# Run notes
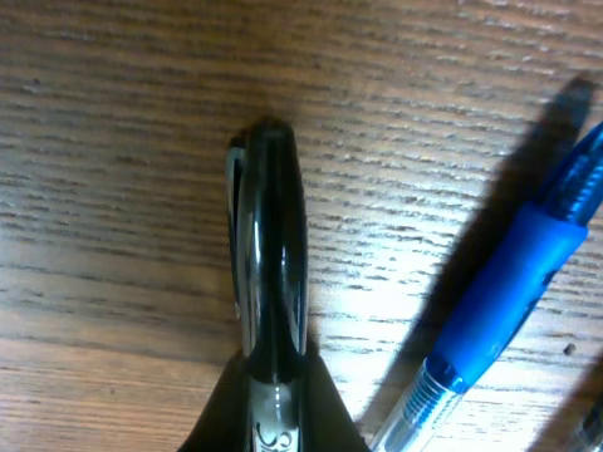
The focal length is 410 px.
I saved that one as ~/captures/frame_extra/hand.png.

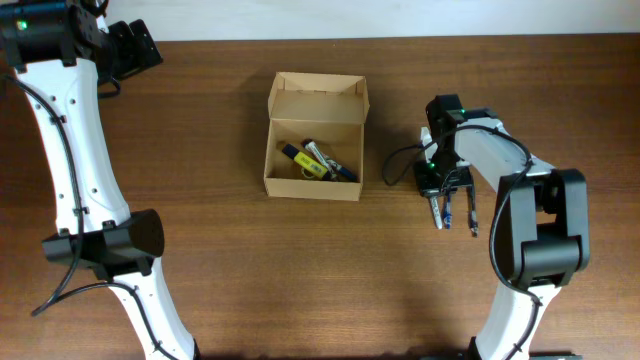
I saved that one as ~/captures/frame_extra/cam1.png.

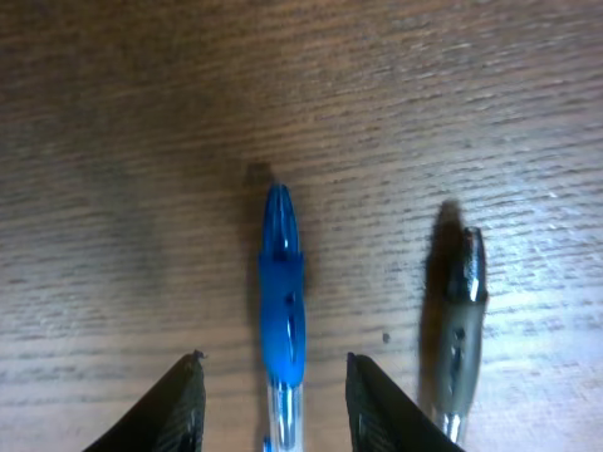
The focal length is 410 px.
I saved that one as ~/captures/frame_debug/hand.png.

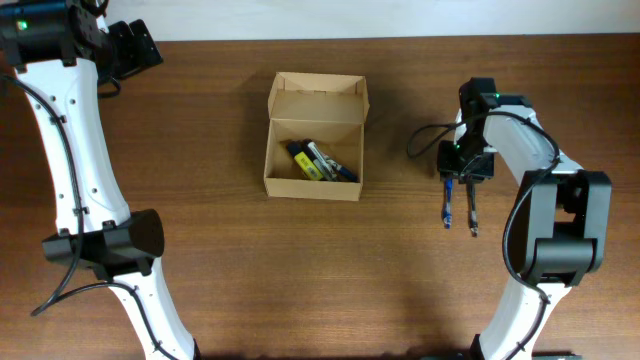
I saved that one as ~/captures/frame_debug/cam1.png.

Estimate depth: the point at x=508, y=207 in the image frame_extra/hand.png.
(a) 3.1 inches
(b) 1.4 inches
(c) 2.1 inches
(a) 3.1 inches
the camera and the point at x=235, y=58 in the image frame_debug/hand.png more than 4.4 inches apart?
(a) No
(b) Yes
(a) No
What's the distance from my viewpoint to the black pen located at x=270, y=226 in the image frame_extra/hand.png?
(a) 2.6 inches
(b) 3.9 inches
(a) 2.6 inches
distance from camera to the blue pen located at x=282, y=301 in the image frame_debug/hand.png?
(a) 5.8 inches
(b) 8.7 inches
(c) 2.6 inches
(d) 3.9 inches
(d) 3.9 inches
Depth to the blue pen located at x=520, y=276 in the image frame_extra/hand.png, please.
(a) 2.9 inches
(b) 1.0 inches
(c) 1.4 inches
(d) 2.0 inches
(a) 2.9 inches
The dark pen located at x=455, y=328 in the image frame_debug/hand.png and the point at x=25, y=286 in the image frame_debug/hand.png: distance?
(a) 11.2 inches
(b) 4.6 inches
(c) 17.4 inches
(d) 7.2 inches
(b) 4.6 inches
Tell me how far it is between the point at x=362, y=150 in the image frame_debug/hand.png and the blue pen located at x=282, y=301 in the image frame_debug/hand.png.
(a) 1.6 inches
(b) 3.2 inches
(a) 1.6 inches
